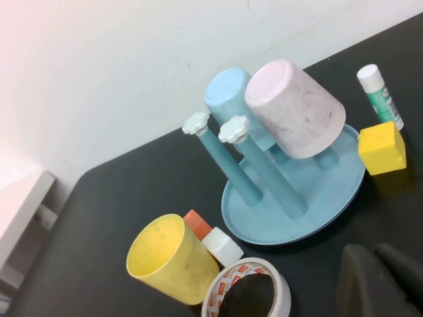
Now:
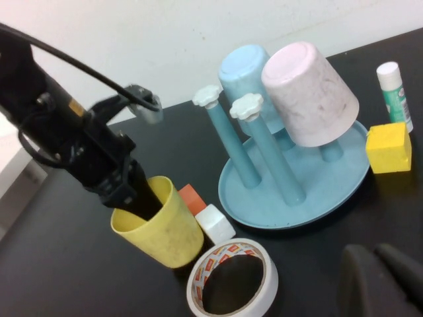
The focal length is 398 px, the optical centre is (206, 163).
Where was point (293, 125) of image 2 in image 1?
[284, 140]
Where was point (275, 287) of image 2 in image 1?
[288, 304]
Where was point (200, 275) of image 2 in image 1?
[213, 300]
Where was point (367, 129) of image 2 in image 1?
[359, 133]
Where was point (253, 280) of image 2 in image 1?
[266, 299]
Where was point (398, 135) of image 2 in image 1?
[388, 134]
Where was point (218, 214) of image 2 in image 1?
[224, 236]
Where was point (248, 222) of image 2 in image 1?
[255, 240]
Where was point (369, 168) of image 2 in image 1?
[366, 170]
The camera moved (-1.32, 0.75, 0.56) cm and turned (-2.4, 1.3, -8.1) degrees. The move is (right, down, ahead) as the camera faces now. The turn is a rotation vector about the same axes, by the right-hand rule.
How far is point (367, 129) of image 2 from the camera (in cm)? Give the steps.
In image 1: (359, 133)
Lens distortion: small
Without the rotation = (359, 133) rotated by (2.4, -1.3, 8.1) degrees = (353, 138)
Parallax in x = 353 - 367 = -14 px
Pixels from centre = 353 - 206 = 147 px
Depth = (focal length × move right - pixels from centre × move ahead) / parallax = (398 × (-1.32) - 147 × 0.56) / (-14) = (-525.36 - 82.32) / (-14) = -607.68 / (-14) = 43.4 cm
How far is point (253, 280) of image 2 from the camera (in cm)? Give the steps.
In image 1: (266, 299)
Lens distortion: small
Without the rotation = (266, 299) rotated by (2.4, -1.3, 8.1) degrees = (238, 287)
Parallax in x = 238 - 253 = -15 px
Pixels from centre = 238 - 206 = 32 px
Depth = (focal length × move right - pixels from centre × move ahead) / parallax = (398 × (-1.32) - 32 × 0.56) / (-15) = (-525.36 - 17.92) / (-15) = -543.28 / (-15) = 36.2 cm
